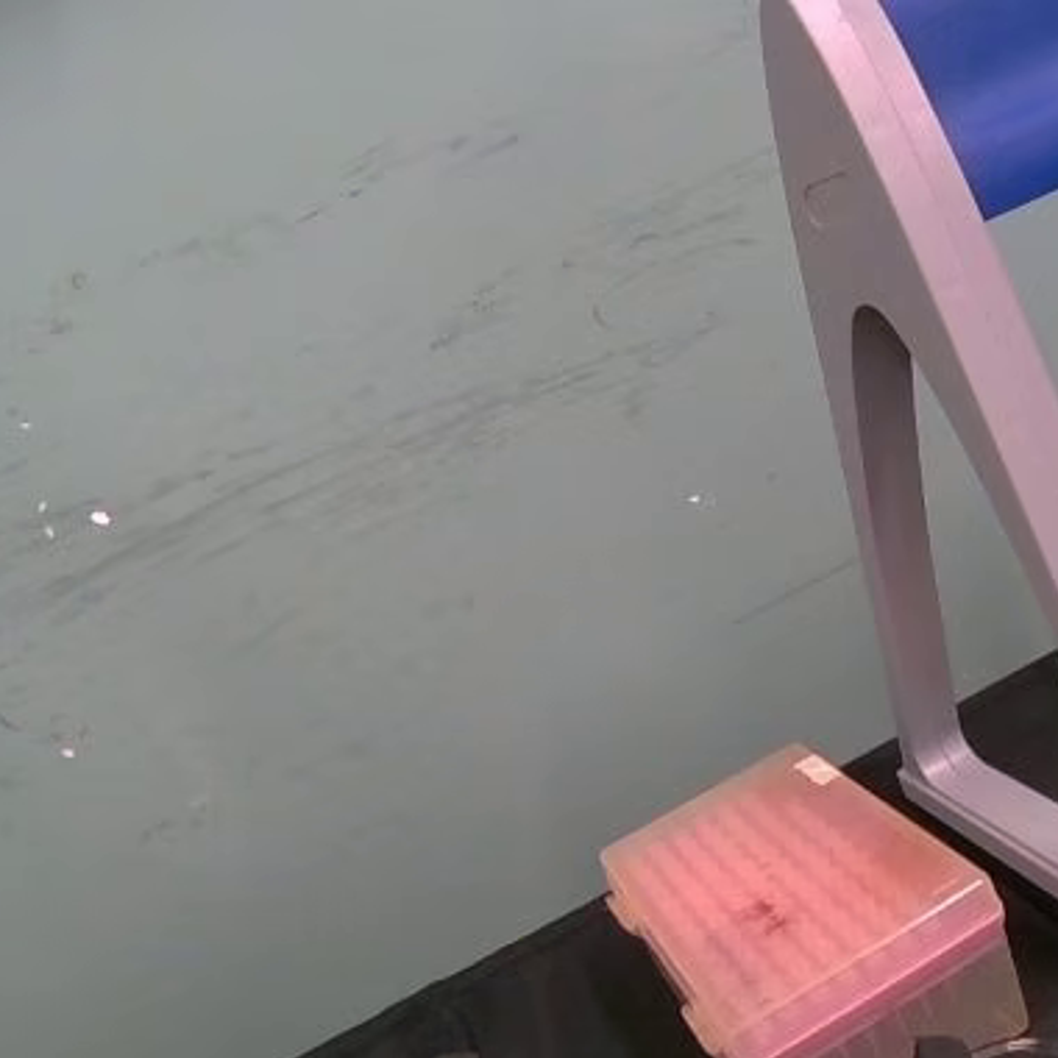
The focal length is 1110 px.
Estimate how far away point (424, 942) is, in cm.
73.4
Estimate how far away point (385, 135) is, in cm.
59.4
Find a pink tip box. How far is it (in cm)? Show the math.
Pixel: (822, 934)
Edge pixels: (688, 1022), (951, 849)
Apparent span = √((951 − 688)² + (1022 − 849)²) = 315 px
True span ≈ 7.8 cm
Depth = focal length × true span / apparent span = 1110 × 7.8 / 315 = 27.5 cm
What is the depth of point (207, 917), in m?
0.69
